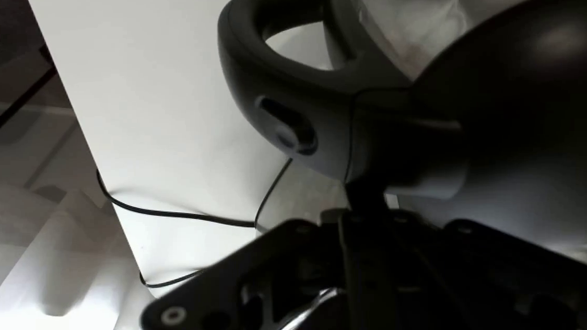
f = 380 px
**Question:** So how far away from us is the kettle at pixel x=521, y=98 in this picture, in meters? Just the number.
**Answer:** 0.119

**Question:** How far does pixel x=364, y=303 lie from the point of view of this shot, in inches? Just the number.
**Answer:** 3.2

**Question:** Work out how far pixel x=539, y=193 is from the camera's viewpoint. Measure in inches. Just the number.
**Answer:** 5.5

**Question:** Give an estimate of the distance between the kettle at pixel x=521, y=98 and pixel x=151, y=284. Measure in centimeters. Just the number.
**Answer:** 67.7

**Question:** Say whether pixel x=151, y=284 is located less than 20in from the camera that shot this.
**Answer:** No

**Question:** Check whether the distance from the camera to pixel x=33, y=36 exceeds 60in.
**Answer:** No

